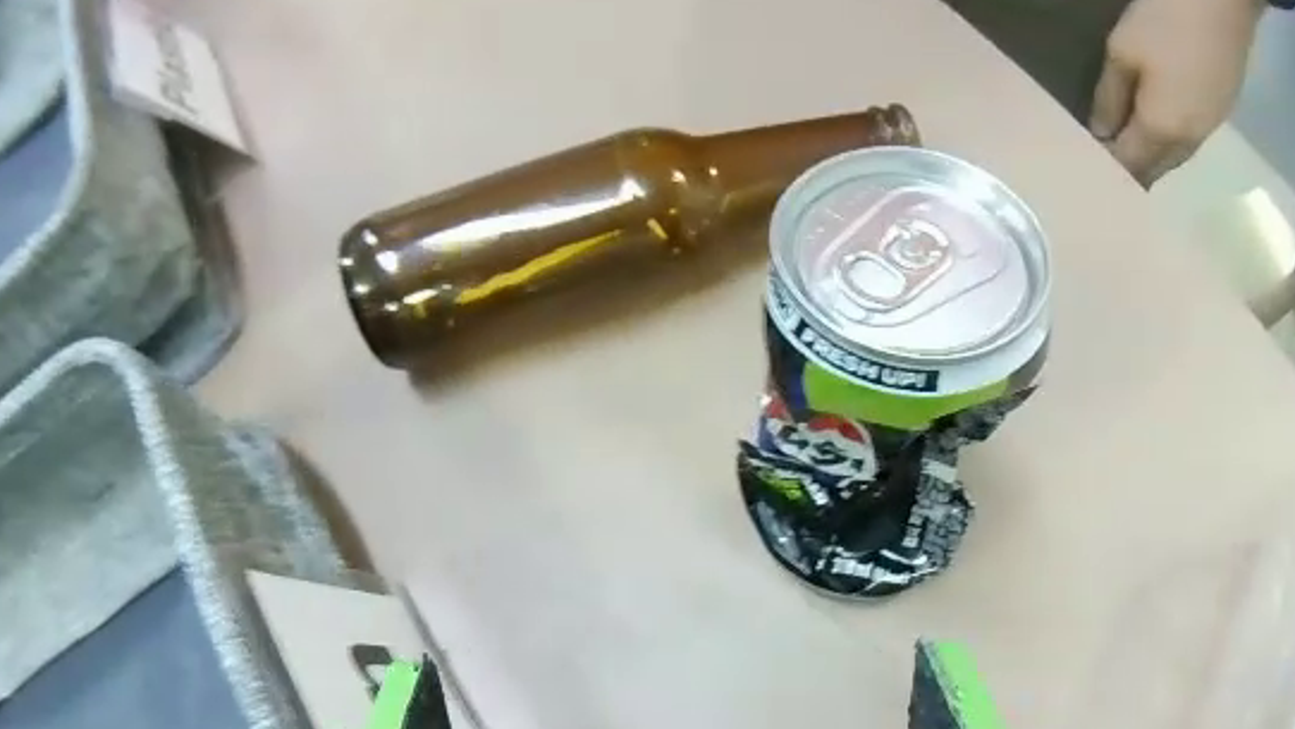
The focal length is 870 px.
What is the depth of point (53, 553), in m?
0.271
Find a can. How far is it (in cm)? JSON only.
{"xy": [909, 261], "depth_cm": 15.3}
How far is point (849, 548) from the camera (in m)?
0.234
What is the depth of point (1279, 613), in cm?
22.8
